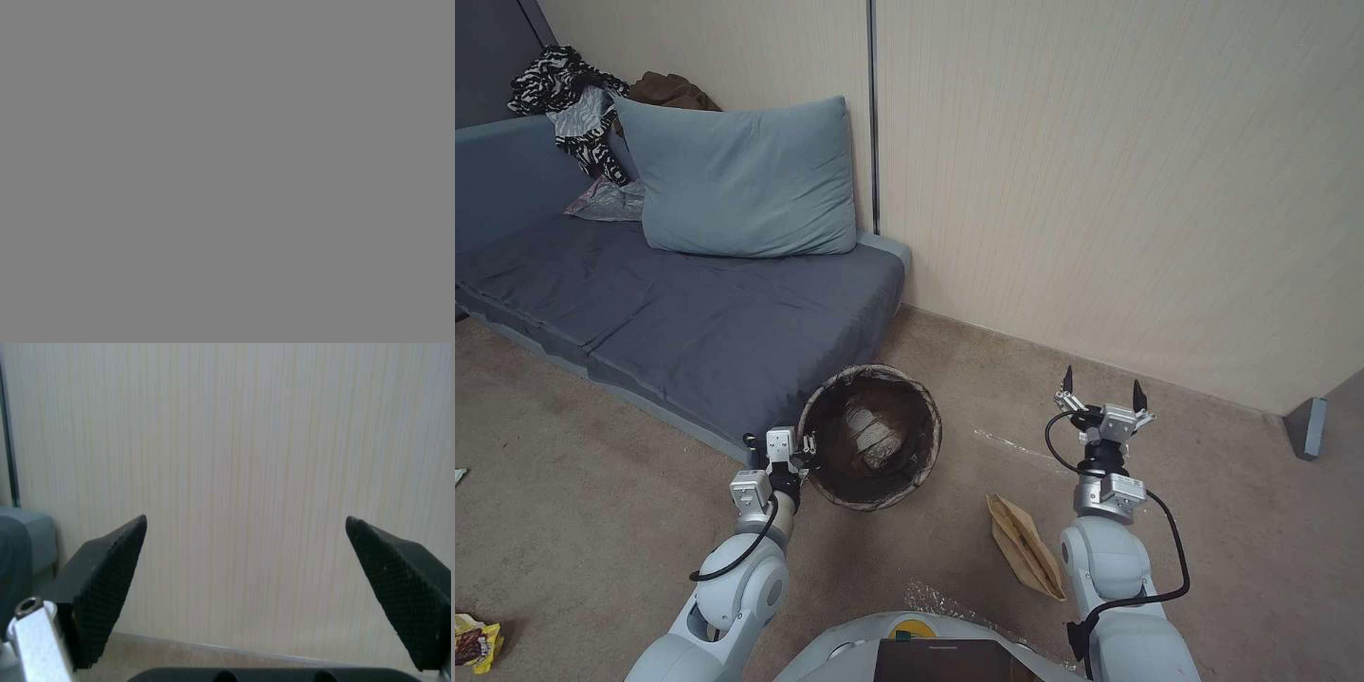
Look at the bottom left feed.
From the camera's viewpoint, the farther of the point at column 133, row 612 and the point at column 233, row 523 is the point at column 133, row 612.
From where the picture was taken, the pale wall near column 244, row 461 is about 54.5 centimetres away.
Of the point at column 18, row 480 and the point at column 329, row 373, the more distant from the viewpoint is the point at column 18, row 480.
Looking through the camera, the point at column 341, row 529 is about 55.7 centimetres away.
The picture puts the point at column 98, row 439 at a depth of 57.1 centimetres.
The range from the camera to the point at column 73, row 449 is 58.4 centimetres.
